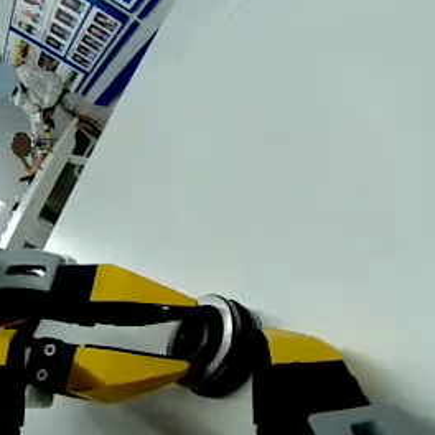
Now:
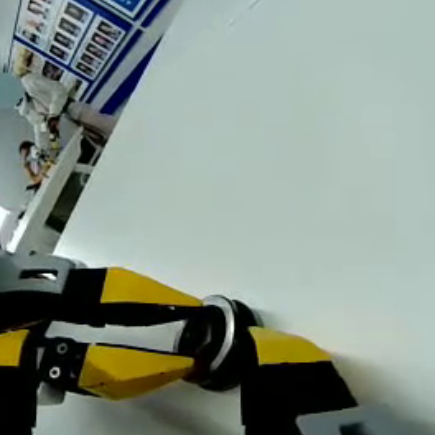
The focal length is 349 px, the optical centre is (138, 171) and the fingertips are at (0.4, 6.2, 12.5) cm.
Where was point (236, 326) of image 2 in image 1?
[234, 327]
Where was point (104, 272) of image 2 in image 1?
[94, 269]
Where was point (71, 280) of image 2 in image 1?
[60, 277]
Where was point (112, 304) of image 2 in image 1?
[103, 302]
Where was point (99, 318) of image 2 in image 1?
[89, 318]
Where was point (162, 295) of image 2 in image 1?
[155, 294]
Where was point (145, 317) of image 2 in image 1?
[138, 317]
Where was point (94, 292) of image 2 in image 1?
[84, 290]
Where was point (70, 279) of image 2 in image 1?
[58, 275]
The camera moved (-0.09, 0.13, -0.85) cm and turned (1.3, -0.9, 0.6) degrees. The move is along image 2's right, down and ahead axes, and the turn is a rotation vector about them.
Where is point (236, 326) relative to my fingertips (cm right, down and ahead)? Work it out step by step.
Same point in image 1: (234, 327)
Lens distortion: too large to triangulate
Estimated depth: about 12.5 cm
Right of the camera: about 3.9 cm
Down from the camera: about 6.2 cm
From the fingertips = (right, down, depth) - fingertips = (3.9, 6.2, 12.5) - (0.4, 6.2, 12.5) = (3.5, 0.0, 0.0) cm
Would closing now pinch that exact spot? maybe
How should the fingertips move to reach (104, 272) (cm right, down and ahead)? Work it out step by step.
Same point in image 1: (94, 269)
Lens distortion: small
Without the rotation = (94, 269) rotated by (-1.3, 0.9, -0.6) degrees = (100, 278)
Parallax in y = 278 - 272 = 6 px, too small to triangulate
Estimated depth: about 16.4 cm
Right of the camera: about -1.6 cm
Down from the camera: about 4.9 cm
From the fingertips = (right, down, depth) - fingertips = (-1.6, 4.9, 16.4) - (0.4, 6.2, 12.5) = (-2.0, -1.3, 3.9) cm
Would closing now pinch that exact spot? no
